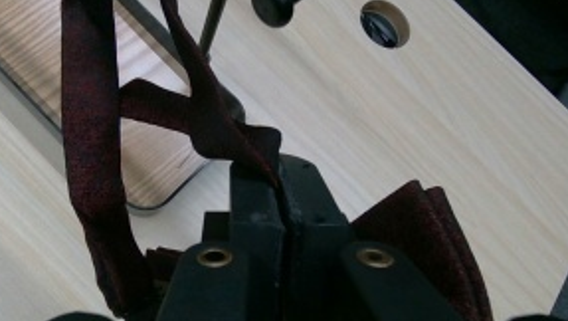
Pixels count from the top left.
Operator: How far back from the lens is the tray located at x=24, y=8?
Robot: 0.269 meters
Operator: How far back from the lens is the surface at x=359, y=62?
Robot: 0.371 meters
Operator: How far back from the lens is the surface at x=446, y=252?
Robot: 0.091 meters
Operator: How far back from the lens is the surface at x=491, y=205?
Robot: 0.377 meters
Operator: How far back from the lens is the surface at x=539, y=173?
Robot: 0.407 meters
